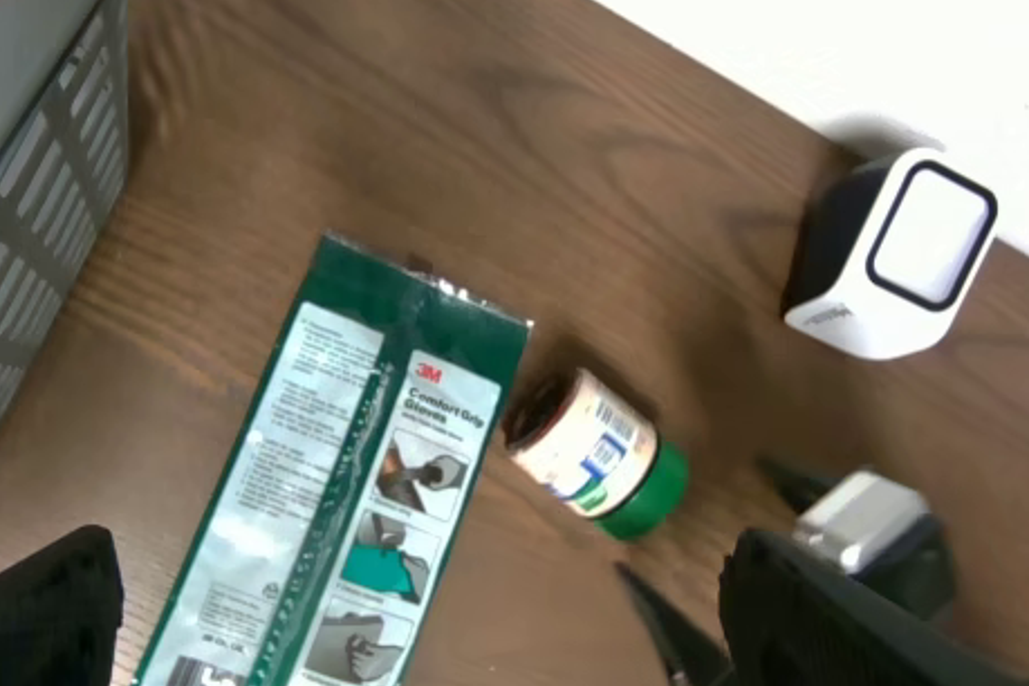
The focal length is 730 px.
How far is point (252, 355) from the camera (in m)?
0.417
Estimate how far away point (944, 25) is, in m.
0.422
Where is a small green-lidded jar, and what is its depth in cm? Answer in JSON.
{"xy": [586, 445], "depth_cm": 38.8}
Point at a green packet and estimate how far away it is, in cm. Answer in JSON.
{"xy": [317, 557], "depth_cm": 39.5}
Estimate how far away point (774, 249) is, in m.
0.519
